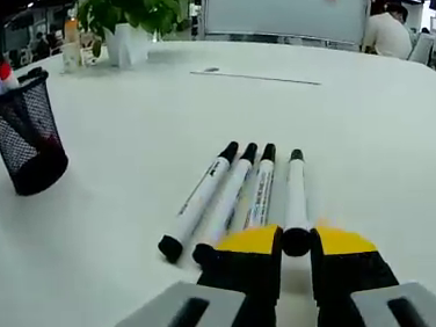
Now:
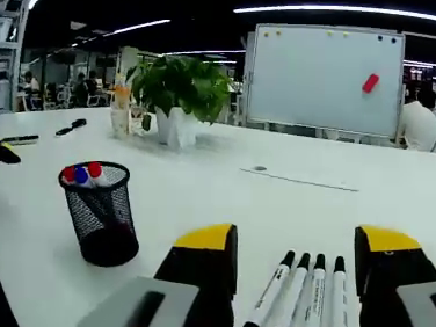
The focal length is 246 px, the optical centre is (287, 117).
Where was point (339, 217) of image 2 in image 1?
[298, 111]
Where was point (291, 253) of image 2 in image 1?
[234, 144]
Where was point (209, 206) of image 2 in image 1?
[150, 110]
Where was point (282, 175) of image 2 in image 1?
[236, 73]
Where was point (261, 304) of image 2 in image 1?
[186, 209]
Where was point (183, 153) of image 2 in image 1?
[134, 69]
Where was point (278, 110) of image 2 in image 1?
[238, 20]
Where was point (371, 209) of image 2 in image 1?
[335, 101]
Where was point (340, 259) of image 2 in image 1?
[297, 151]
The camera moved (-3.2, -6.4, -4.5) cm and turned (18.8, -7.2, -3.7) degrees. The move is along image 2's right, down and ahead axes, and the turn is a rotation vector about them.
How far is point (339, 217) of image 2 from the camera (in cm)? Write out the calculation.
Same point in image 1: (298, 111)
Lens distortion: too large to triangulate
Estimated depth ≈ 38.2 cm
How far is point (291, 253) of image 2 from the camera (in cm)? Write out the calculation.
Same point in image 1: (234, 144)
Lens distortion: too large to triangulate
Estimated depth ≈ 26.1 cm
